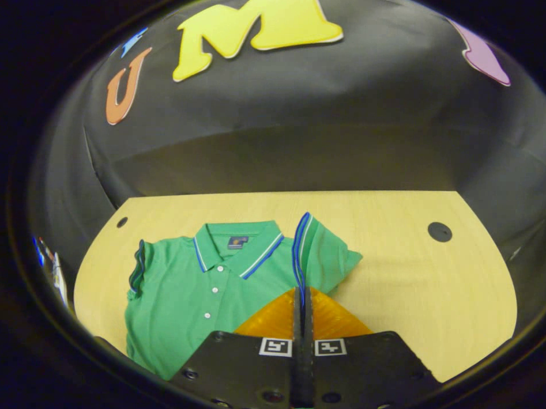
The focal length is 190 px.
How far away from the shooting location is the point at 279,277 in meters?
0.238

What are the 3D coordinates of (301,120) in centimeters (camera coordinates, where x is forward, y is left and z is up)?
(27.3, -4.1, 15.9)

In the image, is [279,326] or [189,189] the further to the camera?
[189,189]

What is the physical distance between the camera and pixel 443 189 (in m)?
0.299

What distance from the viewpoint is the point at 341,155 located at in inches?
12.21

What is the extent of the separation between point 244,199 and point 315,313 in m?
0.357

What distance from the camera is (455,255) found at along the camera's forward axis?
7.06 inches

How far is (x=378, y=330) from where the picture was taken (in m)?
0.143

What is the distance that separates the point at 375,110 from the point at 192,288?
1.412 feet

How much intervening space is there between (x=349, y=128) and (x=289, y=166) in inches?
5.63

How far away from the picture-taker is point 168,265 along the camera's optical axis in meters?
0.288

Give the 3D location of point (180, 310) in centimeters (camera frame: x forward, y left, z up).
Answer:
(20.6, 14.9, -17.5)

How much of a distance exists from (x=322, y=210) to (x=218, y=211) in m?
0.226

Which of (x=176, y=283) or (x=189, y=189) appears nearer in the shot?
(x=176, y=283)

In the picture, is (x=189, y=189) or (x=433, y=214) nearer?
(x=433, y=214)

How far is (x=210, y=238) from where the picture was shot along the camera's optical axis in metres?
0.326

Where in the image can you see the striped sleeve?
(315, 250)

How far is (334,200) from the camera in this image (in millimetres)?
363
